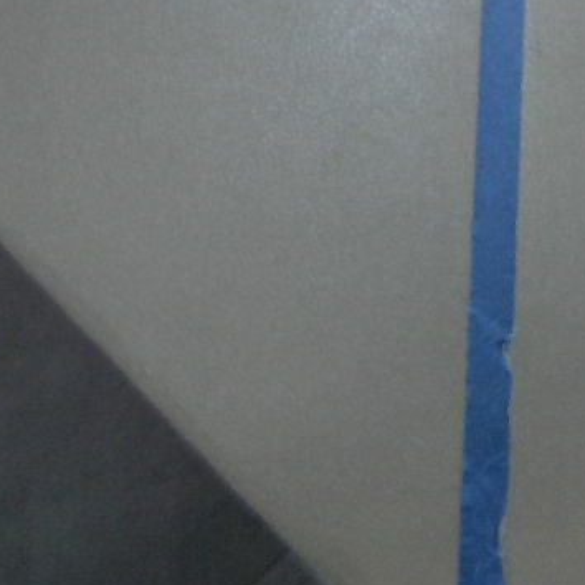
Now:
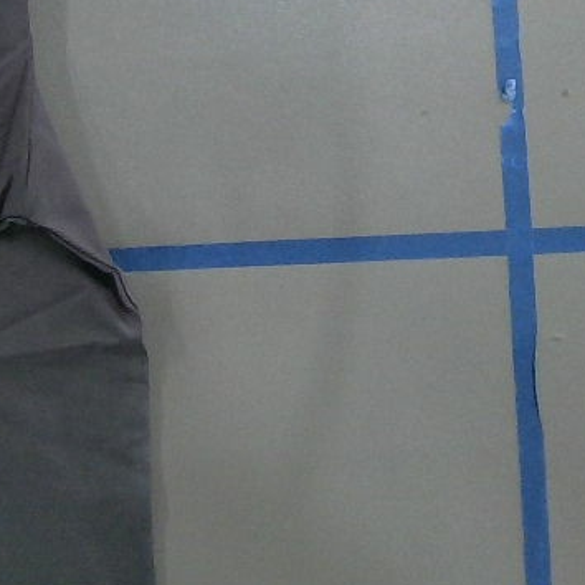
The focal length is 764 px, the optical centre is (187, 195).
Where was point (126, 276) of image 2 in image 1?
out of view
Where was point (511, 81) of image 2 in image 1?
out of view
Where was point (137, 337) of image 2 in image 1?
out of view
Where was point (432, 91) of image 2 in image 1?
out of view
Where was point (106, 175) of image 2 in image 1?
out of view
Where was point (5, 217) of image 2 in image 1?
out of view
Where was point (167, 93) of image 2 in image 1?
out of view
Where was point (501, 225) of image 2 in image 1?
out of view
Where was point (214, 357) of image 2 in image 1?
out of view
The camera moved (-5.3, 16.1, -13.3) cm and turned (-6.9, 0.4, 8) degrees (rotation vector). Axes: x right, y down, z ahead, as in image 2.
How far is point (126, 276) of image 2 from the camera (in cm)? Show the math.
Match in image 1: out of view, so can't triangulate
Depth by eye ≈ 30.5 cm
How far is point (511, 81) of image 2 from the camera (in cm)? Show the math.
Match in image 1: out of view, so can't triangulate
Depth by eye ≈ 30.0 cm
